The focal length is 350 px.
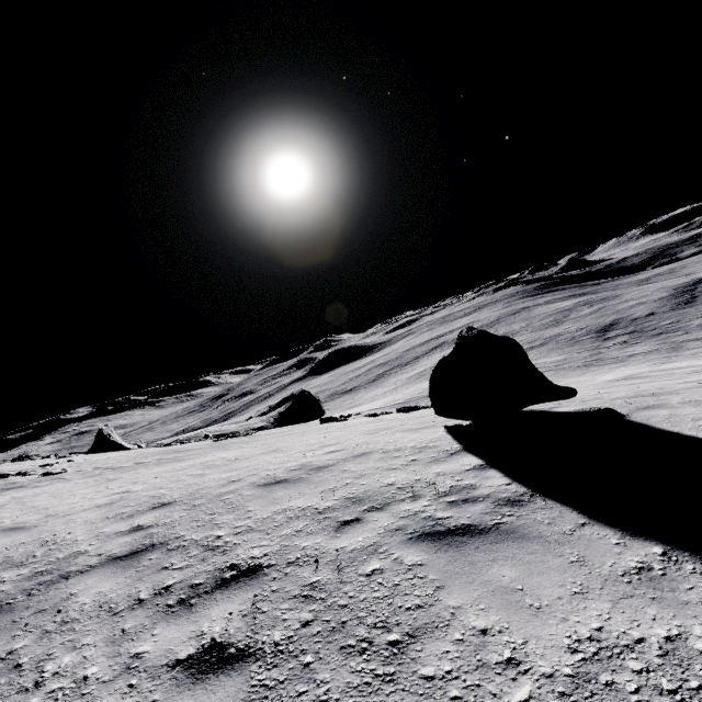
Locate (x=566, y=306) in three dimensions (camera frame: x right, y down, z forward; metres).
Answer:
(39.15, -8.07, 63.75)

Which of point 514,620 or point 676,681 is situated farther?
point 514,620

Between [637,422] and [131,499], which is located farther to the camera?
[131,499]

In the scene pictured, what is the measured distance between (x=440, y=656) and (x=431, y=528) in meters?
1.58

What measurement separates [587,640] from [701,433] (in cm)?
447

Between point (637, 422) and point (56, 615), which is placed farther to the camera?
point (637, 422)

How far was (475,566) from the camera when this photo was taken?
123 inches

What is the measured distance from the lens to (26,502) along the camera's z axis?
34.0 feet

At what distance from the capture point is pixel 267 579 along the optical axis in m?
3.59

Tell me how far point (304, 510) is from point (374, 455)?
2.46m

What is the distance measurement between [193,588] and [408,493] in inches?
112

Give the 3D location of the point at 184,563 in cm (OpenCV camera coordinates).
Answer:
(-204, 260, 430)

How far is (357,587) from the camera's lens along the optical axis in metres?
3.18

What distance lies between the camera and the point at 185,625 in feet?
10.4

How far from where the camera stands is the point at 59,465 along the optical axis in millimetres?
21516

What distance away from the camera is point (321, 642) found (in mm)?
2660

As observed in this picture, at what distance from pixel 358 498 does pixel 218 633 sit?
8.30 ft

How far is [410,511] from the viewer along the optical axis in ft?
14.4

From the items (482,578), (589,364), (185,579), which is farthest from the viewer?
(589,364)

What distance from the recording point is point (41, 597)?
423 cm

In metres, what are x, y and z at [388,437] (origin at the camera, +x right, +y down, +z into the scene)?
(0.97, 2.21, 9.02)

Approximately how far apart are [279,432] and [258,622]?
53.3ft

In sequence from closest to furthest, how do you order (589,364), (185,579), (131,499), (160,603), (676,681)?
(676,681), (160,603), (185,579), (131,499), (589,364)
